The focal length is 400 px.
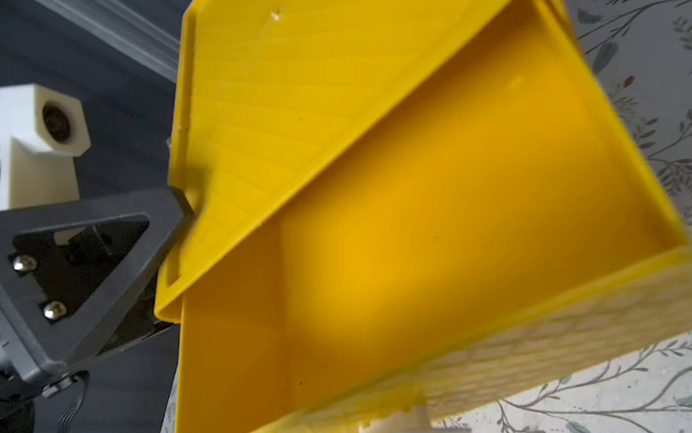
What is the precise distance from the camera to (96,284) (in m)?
0.20

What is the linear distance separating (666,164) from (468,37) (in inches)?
9.19

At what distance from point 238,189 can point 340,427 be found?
0.09m

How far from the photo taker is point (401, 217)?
187 mm

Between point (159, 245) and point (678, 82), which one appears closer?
point (159, 245)

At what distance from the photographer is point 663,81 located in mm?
262

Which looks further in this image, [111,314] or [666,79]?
[666,79]

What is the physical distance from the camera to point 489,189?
0.16 meters

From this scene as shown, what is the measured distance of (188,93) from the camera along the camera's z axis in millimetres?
251

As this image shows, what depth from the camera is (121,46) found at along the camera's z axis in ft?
2.39

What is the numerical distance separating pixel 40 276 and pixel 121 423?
0.60 m

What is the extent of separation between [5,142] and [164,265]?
0.372ft

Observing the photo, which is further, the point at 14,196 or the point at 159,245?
the point at 14,196

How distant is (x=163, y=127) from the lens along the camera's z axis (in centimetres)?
75.4

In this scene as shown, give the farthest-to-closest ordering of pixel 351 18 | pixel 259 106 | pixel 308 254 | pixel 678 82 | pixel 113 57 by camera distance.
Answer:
1. pixel 113 57
2. pixel 678 82
3. pixel 308 254
4. pixel 259 106
5. pixel 351 18

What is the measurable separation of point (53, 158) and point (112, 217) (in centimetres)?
9.7

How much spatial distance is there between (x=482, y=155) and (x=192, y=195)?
0.442 ft

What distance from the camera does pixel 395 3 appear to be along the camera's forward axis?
0.13 m

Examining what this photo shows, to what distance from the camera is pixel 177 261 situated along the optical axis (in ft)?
0.63

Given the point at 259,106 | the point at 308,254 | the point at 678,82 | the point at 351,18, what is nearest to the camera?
the point at 351,18

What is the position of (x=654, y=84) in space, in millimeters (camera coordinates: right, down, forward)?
(223, -89, 266)

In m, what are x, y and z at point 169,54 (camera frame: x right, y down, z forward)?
(-0.283, -0.246, 0.759)

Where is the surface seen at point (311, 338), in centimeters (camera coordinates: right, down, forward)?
(-1.7, 6.0, 20.9)
